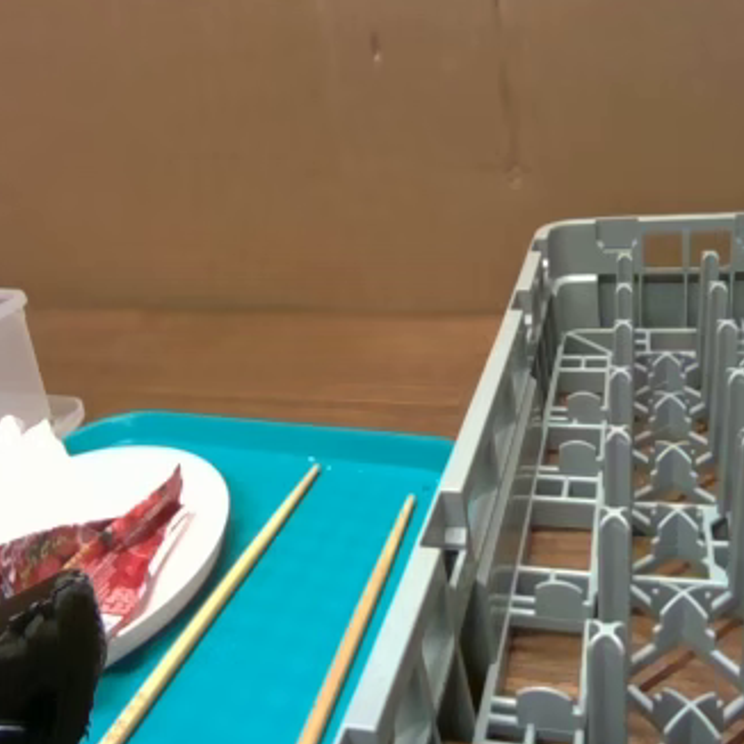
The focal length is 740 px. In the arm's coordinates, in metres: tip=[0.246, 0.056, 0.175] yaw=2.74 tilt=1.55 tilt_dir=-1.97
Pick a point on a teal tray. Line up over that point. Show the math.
Teal tray: pixel (233, 708)
Where the gripper would land: below the picture
Offset right in the picture ~ -0.111 m
Offset up in the picture ~ 0.135 m
Picture right, in the arm's axes = (cos(yaw), sin(yaw)) = (cos(2.74), sin(2.74)) = (-0.920, 0.391)
Picture up, in the arm's axes = (-sin(yaw), cos(yaw)) = (-0.391, -0.920)
Move = offset right * picture right + offset up * picture up = -0.111 * (-0.920, 0.391) + 0.135 * (-0.391, -0.920) = (0.049, -0.168) m
New position = tip + move = (0.246, 0.056) + (0.049, -0.168) = (0.295, -0.112) m
Length of the move = sqrt(0.049**2 + (-0.168)**2) = 0.175 m
Lined up before the move (within 0.02 m)? 0.175 >= 0.02, so no
